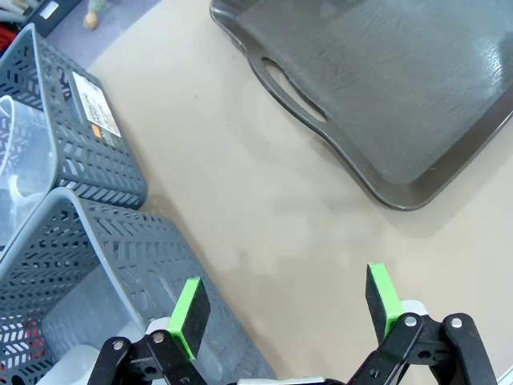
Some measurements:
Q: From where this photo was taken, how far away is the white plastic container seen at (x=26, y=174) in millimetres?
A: roughly 211 millimeters
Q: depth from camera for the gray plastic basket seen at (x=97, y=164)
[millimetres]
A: roughly 208 millimeters
